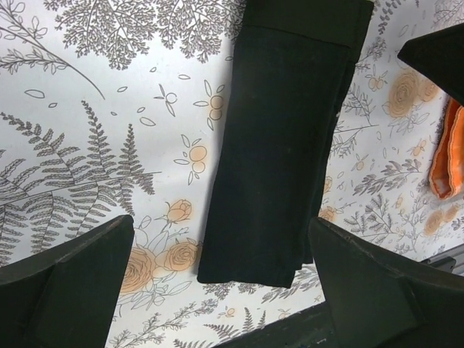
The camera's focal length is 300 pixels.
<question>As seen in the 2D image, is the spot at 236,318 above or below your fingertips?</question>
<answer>below</answer>
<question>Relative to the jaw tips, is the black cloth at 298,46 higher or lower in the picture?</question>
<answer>higher</answer>
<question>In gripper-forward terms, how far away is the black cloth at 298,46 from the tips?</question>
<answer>11.1 cm</answer>
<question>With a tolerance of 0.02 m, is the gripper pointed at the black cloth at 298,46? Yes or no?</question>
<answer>no</answer>
